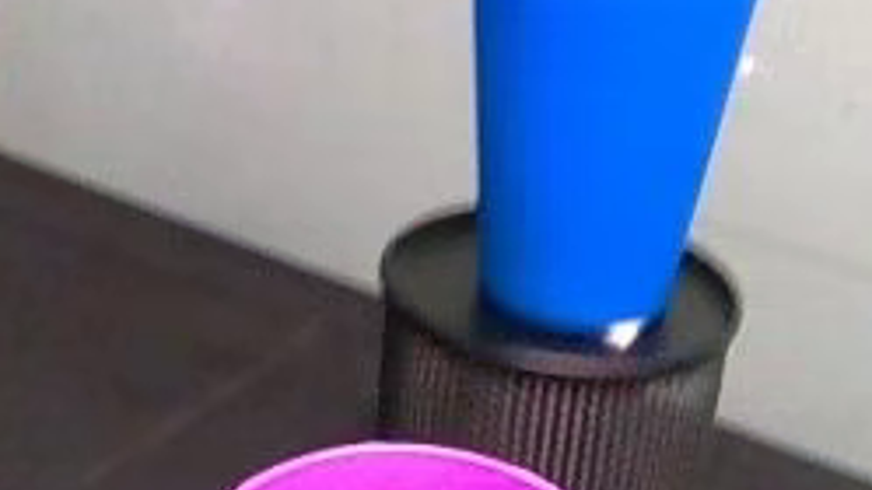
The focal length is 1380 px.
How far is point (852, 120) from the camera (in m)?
0.676
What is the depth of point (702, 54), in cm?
28.0
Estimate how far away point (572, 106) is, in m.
0.286
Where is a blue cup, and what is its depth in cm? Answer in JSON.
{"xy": [607, 22], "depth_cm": 27.6}
